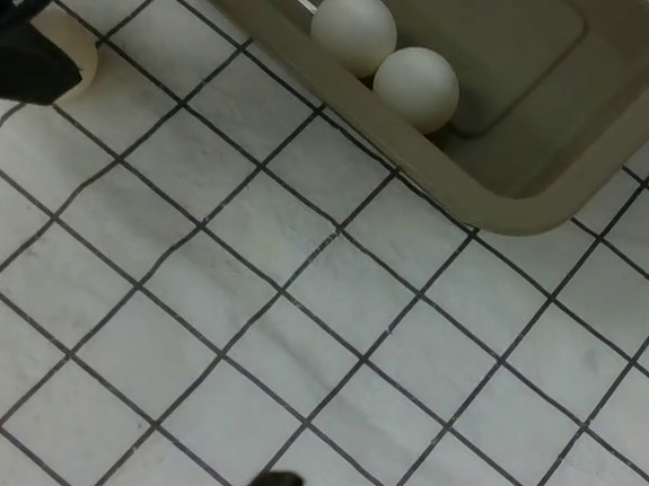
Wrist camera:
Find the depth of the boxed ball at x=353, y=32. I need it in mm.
473 millimeters

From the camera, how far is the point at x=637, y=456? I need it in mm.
442 millimeters

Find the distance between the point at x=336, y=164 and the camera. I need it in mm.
489 millimeters

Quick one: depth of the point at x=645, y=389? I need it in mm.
453 millimeters

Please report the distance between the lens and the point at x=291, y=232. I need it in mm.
475 millimeters

